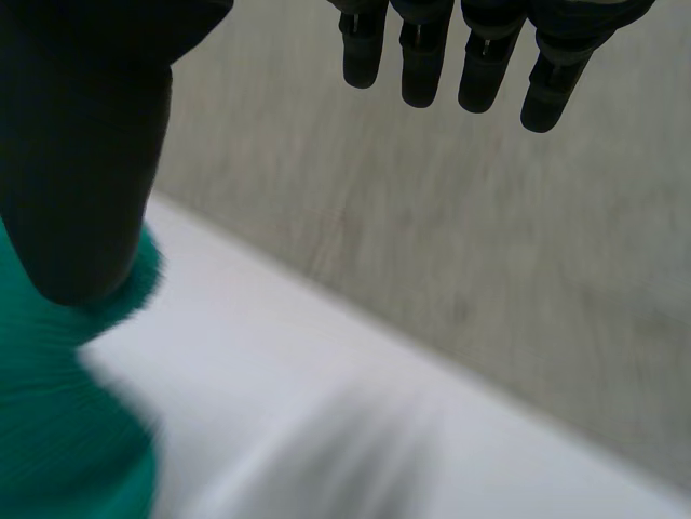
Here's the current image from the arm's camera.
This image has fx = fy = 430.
The range from the camera to the point at (x=328, y=102) is 0.562 m.
The distance from the camera to the point at (x=258, y=137) is 0.627 m.
A string stretched from the point at (x=227, y=147) to the point at (x=225, y=91) would measure 0.083 m.
Seen from the camera, the point at (x=337, y=102) lies at a depth of 0.555 m.
From the lens, the point at (x=225, y=91) is about 0.643 m away.
The estimated depth of the point at (x=287, y=114) from the camera is 0.596 m.
The distance between the lens and the point at (x=227, y=147) is 0.657 m.
